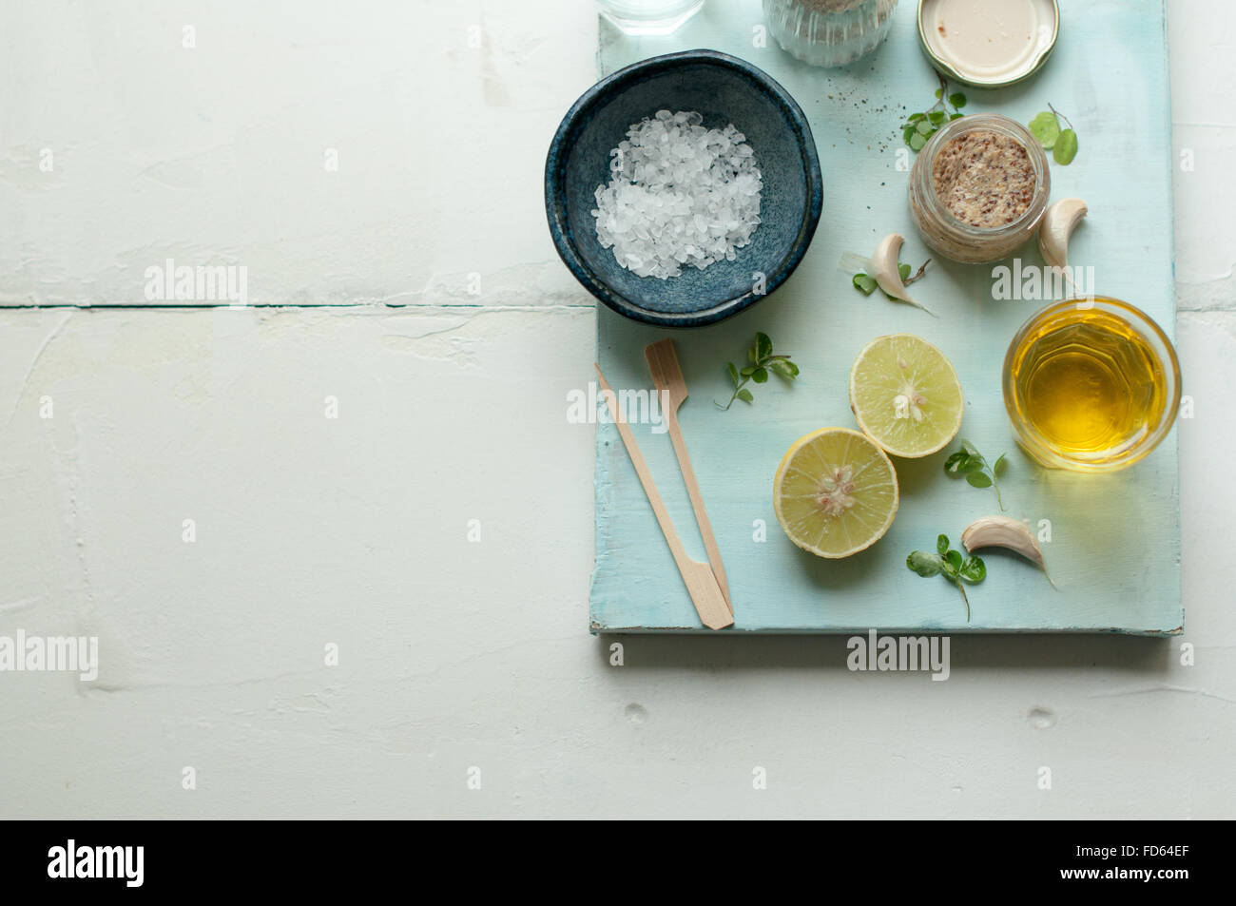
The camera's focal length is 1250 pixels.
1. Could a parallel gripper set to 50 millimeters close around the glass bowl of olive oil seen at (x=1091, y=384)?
No
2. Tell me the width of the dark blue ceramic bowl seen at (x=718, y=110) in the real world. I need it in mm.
Around 109 millimeters, I'd say.
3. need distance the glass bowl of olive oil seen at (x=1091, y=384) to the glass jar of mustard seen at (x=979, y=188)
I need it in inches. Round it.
About 3 inches apart.
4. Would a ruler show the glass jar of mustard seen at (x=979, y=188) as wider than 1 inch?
Yes
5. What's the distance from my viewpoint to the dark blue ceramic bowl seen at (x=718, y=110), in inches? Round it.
It's 20 inches away.
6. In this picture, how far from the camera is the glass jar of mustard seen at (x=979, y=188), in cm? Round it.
It's about 48 centimeters away.
